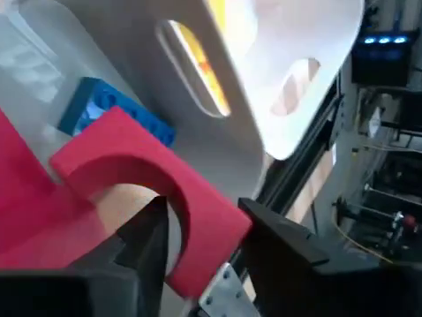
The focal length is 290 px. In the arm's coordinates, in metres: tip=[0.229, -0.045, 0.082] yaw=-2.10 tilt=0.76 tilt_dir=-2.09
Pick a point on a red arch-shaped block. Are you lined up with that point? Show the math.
Red arch-shaped block: at (138, 167)
Spot straight below the gripper: (95, 154)
Offset right in the image ≈ -0.023 m (measured parallel to the ground, though from here the point appears right of the landing spot)
Offset up in the image ≈ 0.020 m (measured parallel to the ground, though from here the point appears below the landing spot)
Image right, in the arm's axes = (cos(yaw), sin(yaw)) = (cos(-2.10), sin(-2.10)) = (-0.505, -0.863)
Image up, in the arm's axes = (-sin(yaw), cos(yaw)) = (0.863, -0.505)
Move = offset right × image right + offset up × image up = -0.023 × (-0.505, -0.863) + 0.020 × (0.863, -0.505) = (0.029, 0.010) m
Goal = tip + move = (0.229, -0.045) + (0.029, 0.010) = (0.258, -0.035) m
Distance to move = √(0.029² + 0.010²) = 0.031 m
Lined up (within 0.02 m)? 0.031 ≥ 0.02, so no
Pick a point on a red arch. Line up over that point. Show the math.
Red arch: at (199, 251)
Spot straight below the gripper: (95, 154)
Offset right in the image ≈ -0.023 m (measured parallel to the ground, though from here the point appears right of the landing spot)
Offset up in the image ≈ 0.003 m
Image right, in the arm's axes = (cos(yaw), sin(yaw)) = (cos(-2.10), sin(-2.10)) = (-0.505, -0.863)
Image up, in the arm's axes = (-sin(yaw), cos(yaw)) = (0.863, -0.505)
Move = offset right × image right + offset up × image up = -0.023 × (-0.505, -0.863) + 0.003 × (0.863, -0.505) = (0.014, 0.018) m
Goal = tip + move = (0.229, -0.045) + (0.014, 0.018) = (0.243, -0.027) m
Distance to move = √(0.014² + 0.018²) = 0.023 m
Already lined up (within 0.02 m)? 0.023 ≥ 0.02, so no
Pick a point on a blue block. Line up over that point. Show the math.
Blue block: at (88, 95)
Spot straight below the gripper: (95, 154)
Offset right in the image ≈ -0.007 m
Offset up in the image ≈ 0.036 m
Image right, in the arm's axes = (cos(yaw), sin(yaw)) = (cos(-2.10), sin(-2.10)) = (-0.505, -0.863)
Image up, in the arm's axes = (-sin(yaw), cos(yaw)) = (0.863, -0.505)
Move = offset right × image right + offset up × image up = -0.007 × (-0.505, -0.863) + 0.036 × (0.863, -0.505) = (0.035, -0.012) m
Goal = tip + move = (0.229, -0.045) + (0.035, -0.012) = (0.264, -0.057) m
Distance to move = √(0.035² + (-0.012)²) = 0.037 m
Already lined up (within 0.02 m)? 0.037 ≥ 0.02, so no
